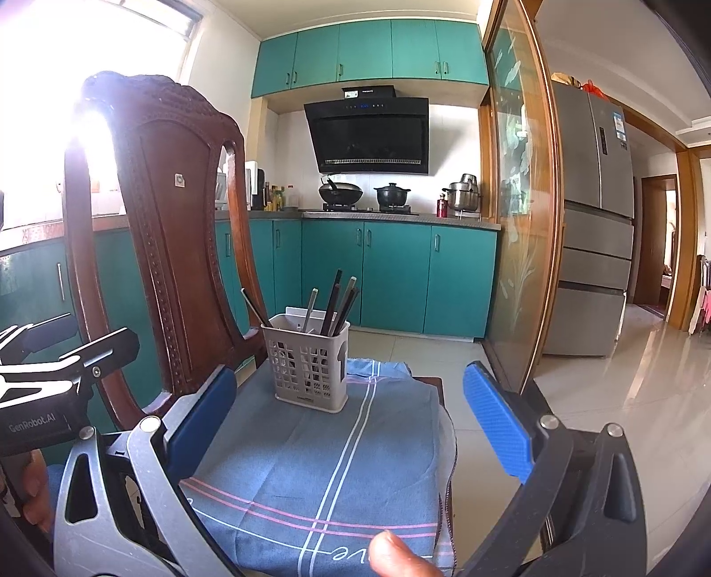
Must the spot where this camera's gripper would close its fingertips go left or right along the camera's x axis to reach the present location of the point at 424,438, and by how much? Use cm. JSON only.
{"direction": "right", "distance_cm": 11.4}

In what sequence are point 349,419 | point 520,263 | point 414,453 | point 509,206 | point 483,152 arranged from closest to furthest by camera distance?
1. point 414,453
2. point 349,419
3. point 520,263
4. point 509,206
5. point 483,152

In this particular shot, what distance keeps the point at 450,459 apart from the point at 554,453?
359 mm

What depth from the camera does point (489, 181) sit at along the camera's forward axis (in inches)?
66.33

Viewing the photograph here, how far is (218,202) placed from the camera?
1050 millimetres

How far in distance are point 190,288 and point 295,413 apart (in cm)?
27.7

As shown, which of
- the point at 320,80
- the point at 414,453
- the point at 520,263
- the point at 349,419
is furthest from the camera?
the point at 320,80

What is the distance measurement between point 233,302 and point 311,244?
760mm

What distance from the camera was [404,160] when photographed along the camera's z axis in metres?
1.844

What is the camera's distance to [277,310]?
153.9 centimetres

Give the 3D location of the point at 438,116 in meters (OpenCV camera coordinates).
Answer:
(0.692, -1.353, 1.778)

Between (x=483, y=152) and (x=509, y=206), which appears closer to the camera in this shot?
(x=509, y=206)

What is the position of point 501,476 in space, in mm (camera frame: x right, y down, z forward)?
(508, 637, 658)

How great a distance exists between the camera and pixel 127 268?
612mm

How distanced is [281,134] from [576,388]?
281.5 cm

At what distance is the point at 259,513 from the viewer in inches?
9.16

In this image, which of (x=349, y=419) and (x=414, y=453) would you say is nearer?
(x=414, y=453)

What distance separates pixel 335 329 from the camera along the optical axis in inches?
15.89

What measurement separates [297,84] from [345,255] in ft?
4.374

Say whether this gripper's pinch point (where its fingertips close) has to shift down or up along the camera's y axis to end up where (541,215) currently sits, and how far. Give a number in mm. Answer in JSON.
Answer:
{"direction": "up", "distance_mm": 328}

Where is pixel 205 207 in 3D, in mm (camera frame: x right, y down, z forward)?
(-257, -142, 422)

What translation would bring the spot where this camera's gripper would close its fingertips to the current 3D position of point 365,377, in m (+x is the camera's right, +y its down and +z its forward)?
(0.030, 0.149, 0.422)

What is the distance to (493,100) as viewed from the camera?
53.36 inches

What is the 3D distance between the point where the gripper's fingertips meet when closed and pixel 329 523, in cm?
25.9

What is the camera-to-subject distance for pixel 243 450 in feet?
1.103

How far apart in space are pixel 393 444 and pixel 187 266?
1.384 feet

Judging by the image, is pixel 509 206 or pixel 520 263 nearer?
pixel 520 263
